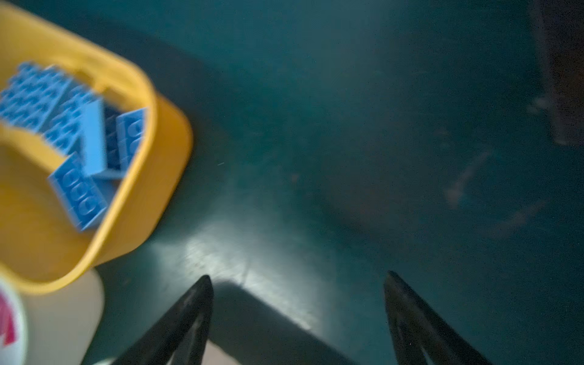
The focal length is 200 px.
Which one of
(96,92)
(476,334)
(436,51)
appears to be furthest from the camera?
(96,92)

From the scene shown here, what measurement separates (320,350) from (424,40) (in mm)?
276

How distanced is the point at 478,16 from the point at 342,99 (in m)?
0.145

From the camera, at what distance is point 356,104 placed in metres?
0.193

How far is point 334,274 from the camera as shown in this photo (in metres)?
0.177

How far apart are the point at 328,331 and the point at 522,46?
290 mm

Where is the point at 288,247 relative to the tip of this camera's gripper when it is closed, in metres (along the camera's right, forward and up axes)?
(-0.003, 0.089, -0.015)

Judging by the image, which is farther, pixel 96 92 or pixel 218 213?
pixel 96 92

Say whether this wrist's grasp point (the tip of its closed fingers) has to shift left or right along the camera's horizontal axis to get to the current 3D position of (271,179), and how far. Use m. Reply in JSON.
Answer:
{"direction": "left", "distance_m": 0.019}

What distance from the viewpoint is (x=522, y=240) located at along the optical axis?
164 millimetres

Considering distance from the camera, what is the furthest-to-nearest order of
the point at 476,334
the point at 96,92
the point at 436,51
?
the point at 96,92
the point at 436,51
the point at 476,334

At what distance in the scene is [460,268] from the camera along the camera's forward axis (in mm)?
166

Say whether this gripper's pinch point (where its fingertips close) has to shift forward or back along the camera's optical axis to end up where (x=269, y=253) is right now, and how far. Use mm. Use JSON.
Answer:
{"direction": "forward", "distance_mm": 90}

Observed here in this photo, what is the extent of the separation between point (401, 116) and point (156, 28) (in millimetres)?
278

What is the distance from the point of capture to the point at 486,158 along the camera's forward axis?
0.572 feet

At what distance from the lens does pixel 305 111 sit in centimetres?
19.8

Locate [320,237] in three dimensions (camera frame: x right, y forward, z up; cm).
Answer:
(2.4, 18.1, -5.6)

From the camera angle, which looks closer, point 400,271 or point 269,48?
point 400,271

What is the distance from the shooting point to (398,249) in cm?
17.3

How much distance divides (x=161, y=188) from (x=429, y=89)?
9.90 inches

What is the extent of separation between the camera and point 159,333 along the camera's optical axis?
6.3cm

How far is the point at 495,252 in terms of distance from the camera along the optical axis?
0.165m

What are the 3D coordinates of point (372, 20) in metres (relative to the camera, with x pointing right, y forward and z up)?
(0.078, 0.202, 0.137)

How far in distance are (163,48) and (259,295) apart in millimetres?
261

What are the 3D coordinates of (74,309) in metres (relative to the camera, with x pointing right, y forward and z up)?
(-0.178, 0.166, -0.106)

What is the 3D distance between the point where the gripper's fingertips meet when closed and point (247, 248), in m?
0.103
